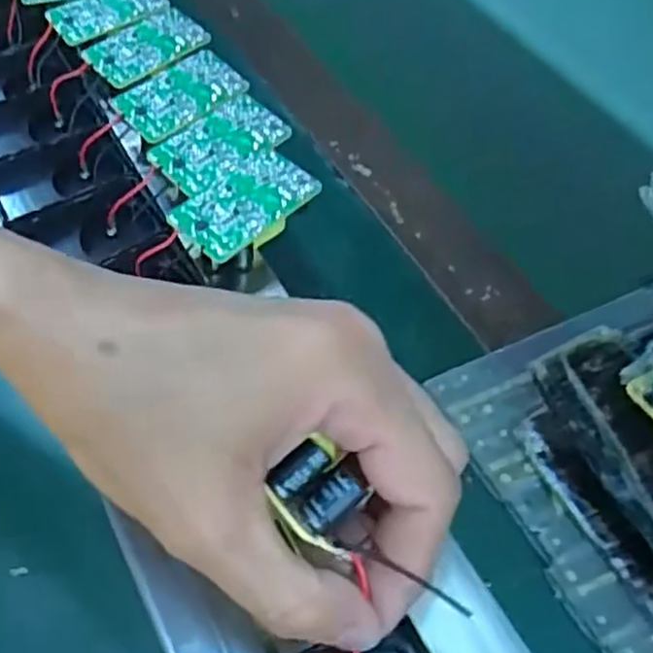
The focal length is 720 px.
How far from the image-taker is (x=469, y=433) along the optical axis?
0.358m

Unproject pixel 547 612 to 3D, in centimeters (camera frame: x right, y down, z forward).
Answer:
(9.2, 12.3, 32.4)

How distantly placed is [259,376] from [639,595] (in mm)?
215

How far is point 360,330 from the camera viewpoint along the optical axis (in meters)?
0.192

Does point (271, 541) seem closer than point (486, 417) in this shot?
Yes

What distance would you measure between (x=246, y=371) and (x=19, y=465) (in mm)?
250

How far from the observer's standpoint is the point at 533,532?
1.089 ft

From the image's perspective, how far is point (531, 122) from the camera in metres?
0.567

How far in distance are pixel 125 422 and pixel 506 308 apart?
283 mm

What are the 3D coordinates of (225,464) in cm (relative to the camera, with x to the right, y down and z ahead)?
(-2.6, 3.6, 18.2)

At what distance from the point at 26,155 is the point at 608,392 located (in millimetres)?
302

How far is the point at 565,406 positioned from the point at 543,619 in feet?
0.300

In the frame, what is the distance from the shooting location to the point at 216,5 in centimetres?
55.8

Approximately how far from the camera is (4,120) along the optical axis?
380 millimetres

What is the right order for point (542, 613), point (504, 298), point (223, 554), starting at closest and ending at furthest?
point (223, 554) → point (542, 613) → point (504, 298)

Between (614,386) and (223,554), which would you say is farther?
(614,386)

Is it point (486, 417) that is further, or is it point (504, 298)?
point (504, 298)

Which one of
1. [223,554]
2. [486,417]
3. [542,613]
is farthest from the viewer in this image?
[486,417]

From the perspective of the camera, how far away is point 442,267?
429 mm

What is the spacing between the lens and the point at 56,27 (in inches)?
15.27

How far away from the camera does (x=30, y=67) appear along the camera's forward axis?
39.4 cm

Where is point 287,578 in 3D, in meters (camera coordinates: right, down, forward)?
(-0.011, 0.068, 0.191)

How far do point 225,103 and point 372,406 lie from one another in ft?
0.740
